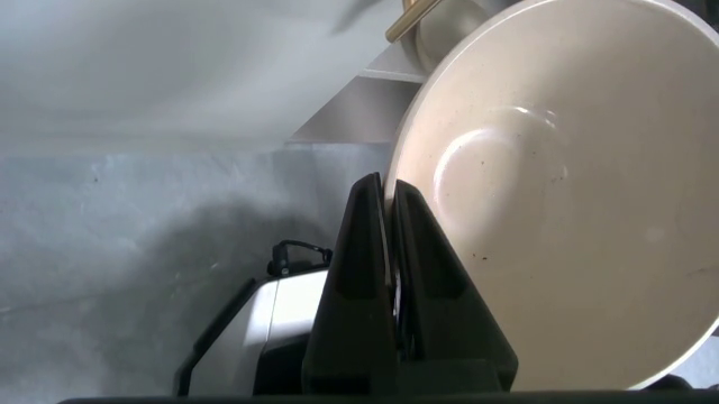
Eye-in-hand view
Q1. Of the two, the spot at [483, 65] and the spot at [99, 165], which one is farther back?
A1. The spot at [99, 165]

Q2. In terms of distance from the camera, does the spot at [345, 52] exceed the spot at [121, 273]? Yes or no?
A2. No

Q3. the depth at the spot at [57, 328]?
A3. Approximately 568 millimeters

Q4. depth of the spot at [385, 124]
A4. Approximately 786 millimeters

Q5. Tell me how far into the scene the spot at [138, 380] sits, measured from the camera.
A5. Approximately 632 millimeters

